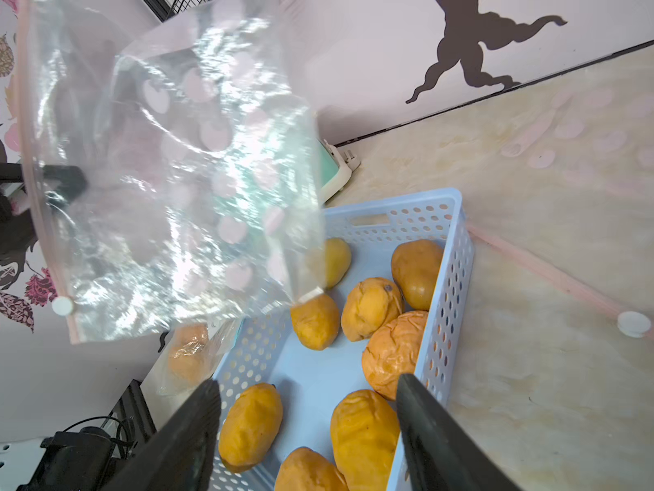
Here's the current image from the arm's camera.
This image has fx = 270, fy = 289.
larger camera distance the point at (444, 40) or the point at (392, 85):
The point at (392, 85)
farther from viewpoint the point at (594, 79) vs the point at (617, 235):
The point at (594, 79)
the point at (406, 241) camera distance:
0.36 m
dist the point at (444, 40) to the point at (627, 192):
0.36 m
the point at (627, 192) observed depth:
0.27 m
